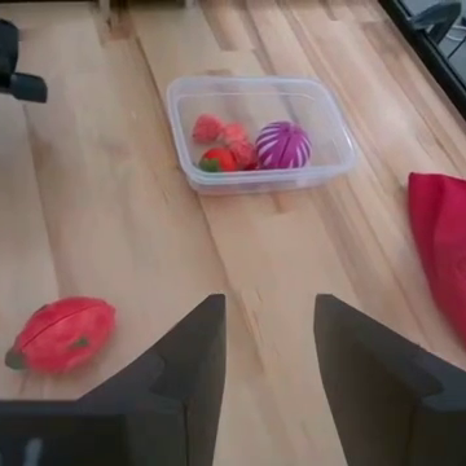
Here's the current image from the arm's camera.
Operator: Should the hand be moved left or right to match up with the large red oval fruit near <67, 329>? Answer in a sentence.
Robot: Compared with the jaws, the large red oval fruit near <67, 329> is off to the left.
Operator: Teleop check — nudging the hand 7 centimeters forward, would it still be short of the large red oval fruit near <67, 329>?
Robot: Yes.
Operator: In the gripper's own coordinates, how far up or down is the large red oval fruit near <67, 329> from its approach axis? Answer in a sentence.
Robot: The up/down offset of the large red oval fruit near <67, 329> from the tool axis, in the end effector's frame, is 10.2 centimeters down.
